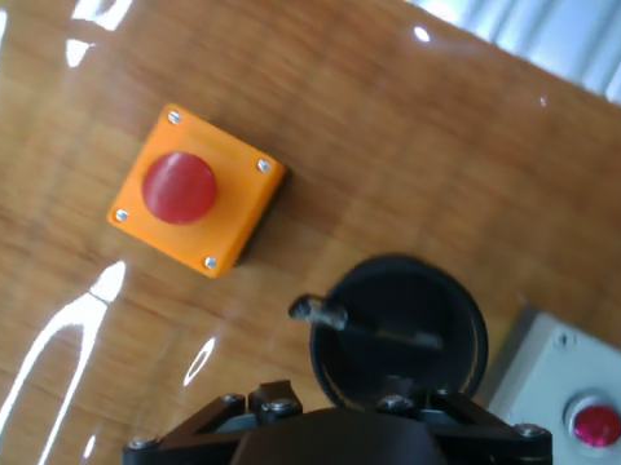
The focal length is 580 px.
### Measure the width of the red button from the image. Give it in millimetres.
39 mm

